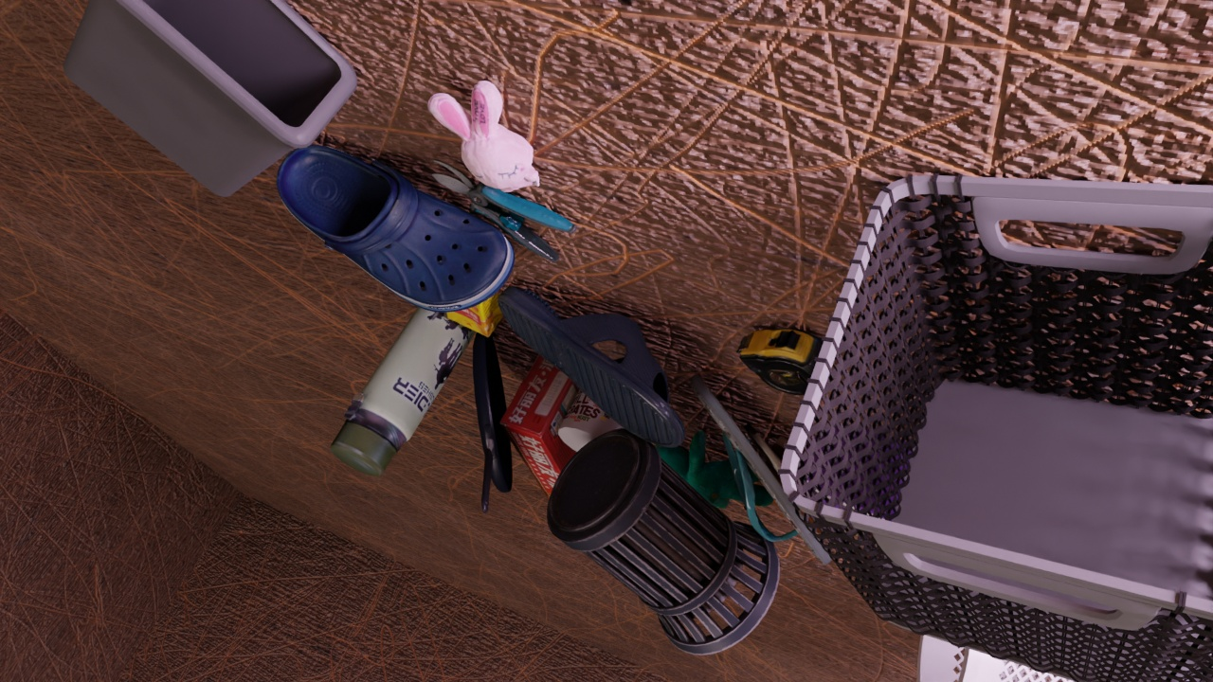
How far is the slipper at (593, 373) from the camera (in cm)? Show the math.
Edges: (507, 288), (682, 442)
True size parallel to the image plane: about 24.3 cm
Apparent size = sqrt((682 - 507)^2 + (442 - 288)^2) = 233 px
Focal length: about 870 px
Depth = focal length * true size / apparent size = 870 * 24.3 / 233 = 90.7 cm
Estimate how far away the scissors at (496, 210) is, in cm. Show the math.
Edges: (435, 160), (571, 232)
True size parallel to the image plane: about 14.4 cm
Apparent size = sqrt((571 - 435)^2 + (232 - 160)^2) = 154 px
Depth = focal length * true size / apparent size = 870 * 14.4 / 154 = 81.4 cm
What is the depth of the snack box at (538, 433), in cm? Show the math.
Edges: (544, 359), (544, 491)
True size parallel to the image plane: about 16.9 cm
Apparent size = 491 - 359 = 132 px
Depth = focal length * true size / apparent size = 870 * 16.9 / 132 = 111.4 cm
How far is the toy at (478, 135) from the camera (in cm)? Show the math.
Edges: (477, 83), (536, 186)
True size parallel to the image plane: about 9.9 cm
Apparent size = sqrt((536 - 477)^2 + (186 - 83)^2) = 119 px
Depth = focal length * true size / apparent size = 870 * 9.9 / 119 = 72.4 cm
